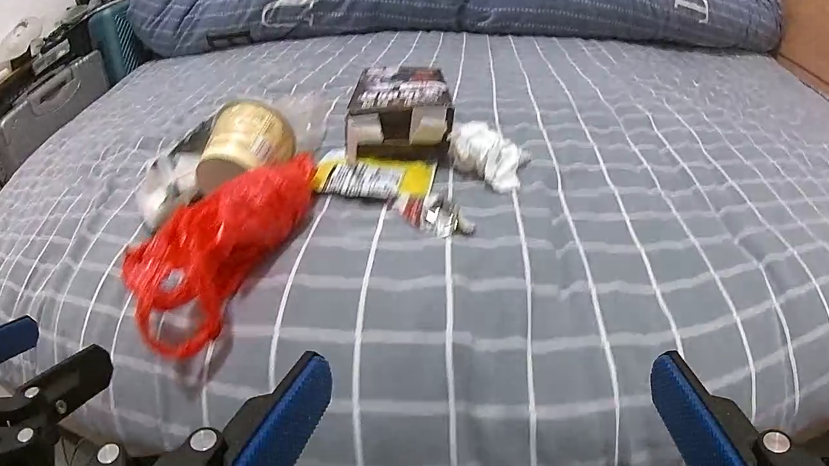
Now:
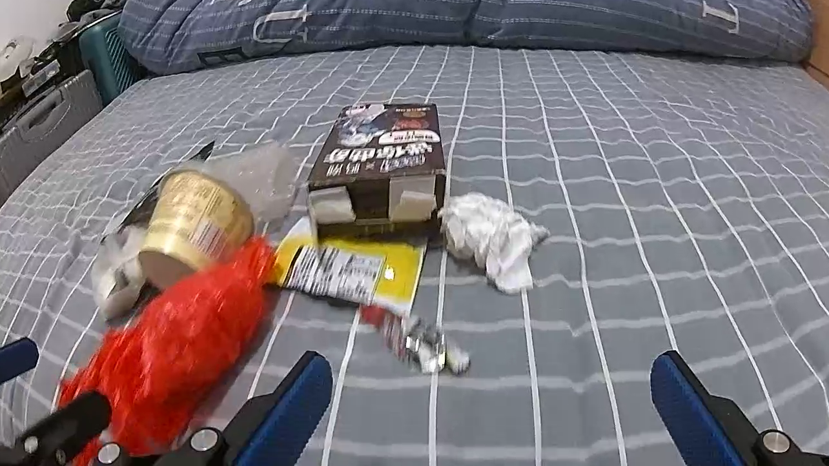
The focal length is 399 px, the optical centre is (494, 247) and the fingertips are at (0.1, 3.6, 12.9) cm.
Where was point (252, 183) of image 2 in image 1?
[294, 117]
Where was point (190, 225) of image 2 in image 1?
[249, 139]
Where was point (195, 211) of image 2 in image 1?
[253, 129]
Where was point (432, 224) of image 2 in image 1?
[441, 148]
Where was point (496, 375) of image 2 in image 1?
[495, 238]
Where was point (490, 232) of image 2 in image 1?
[487, 146]
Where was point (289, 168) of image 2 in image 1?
[321, 112]
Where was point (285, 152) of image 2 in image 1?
[318, 100]
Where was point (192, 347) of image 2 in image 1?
[257, 216]
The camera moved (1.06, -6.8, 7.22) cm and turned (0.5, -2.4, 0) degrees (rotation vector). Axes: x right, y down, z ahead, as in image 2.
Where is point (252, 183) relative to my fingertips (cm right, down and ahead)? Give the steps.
Match in image 1: (294, 117)
Lens distortion: too large to triangulate
Depth by eye ≈ 26.1 cm
Right of the camera ≈ -18.5 cm
Down from the camera ≈ -4.9 cm
Offset = (right, down, depth) - fingertips = (-18.5, -4.9, 26.1) - (0.1, 3.6, 12.9) = (-18.6, -8.5, 13.2) cm
Would closing now pinch that exact spot? no
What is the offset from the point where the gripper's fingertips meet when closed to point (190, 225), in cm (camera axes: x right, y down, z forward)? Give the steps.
Match in image 1: (249, 139)
Lens distortion: too large to triangulate
Depth by eye ≈ 19.5 cm
Right of the camera ≈ -18.9 cm
Down from the camera ≈ -1.4 cm
Offset = (right, down, depth) - fingertips = (-18.9, -1.4, 19.5) - (0.1, 3.6, 12.9) = (-19.0, -5.0, 6.6) cm
Would closing now pinch that exact spot? no
